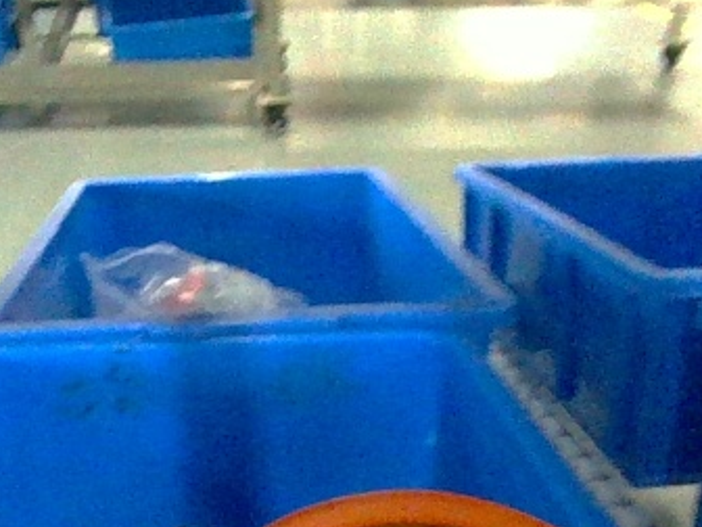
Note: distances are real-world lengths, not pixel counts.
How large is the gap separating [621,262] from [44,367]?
15.77 inches

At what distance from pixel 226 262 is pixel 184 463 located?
46.6 centimetres

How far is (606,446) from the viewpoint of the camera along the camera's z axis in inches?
26.41

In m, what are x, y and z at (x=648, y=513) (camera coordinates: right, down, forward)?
(0.214, 0.181, 0.606)

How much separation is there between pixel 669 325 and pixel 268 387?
279 millimetres

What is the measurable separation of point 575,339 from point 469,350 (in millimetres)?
249

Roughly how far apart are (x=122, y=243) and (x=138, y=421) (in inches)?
18.05

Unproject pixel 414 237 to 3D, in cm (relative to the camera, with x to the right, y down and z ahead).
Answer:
(5.5, -2.2, 76.6)

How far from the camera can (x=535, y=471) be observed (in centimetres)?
37.3

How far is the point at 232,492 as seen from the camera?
522 mm

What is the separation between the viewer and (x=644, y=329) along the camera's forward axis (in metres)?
0.610

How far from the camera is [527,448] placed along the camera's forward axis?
0.386 m

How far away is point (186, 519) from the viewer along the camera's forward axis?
521 millimetres

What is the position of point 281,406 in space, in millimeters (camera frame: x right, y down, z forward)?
(-44, 89, 512)

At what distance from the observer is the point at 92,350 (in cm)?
48.4

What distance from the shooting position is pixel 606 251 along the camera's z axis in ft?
2.111

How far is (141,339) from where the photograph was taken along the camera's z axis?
1.627 ft

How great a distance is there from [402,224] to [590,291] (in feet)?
0.654
